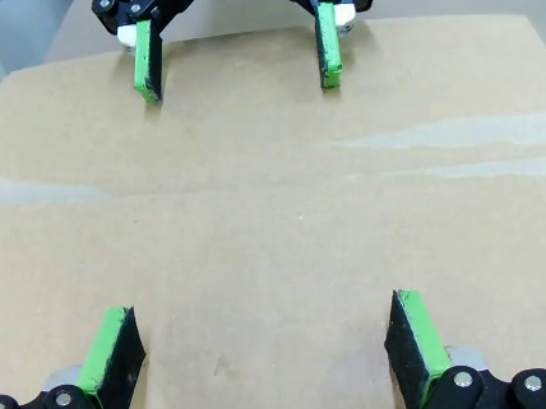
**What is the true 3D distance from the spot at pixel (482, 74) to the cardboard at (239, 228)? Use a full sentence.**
The Euclidean distance from the spot at pixel (482, 74) to the cardboard at (239, 228) measures 15.7cm.

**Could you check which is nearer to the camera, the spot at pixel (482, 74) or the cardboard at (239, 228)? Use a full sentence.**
For the spot at pixel (482, 74) versus the cardboard at (239, 228), closer to the camera is the cardboard at (239, 228).

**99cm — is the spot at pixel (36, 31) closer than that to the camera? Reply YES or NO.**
NO

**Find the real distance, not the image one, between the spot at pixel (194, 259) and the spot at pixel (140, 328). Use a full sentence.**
Between the spot at pixel (194, 259) and the spot at pixel (140, 328), the distance is 3.3cm.

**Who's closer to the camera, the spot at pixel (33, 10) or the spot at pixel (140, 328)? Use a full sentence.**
Of the spot at pixel (33, 10) and the spot at pixel (140, 328), the lower depth value goes to the spot at pixel (140, 328).

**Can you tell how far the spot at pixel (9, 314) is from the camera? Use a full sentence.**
The camera's distance to the spot at pixel (9, 314) comes out to 16.1cm.

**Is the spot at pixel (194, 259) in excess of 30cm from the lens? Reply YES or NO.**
NO

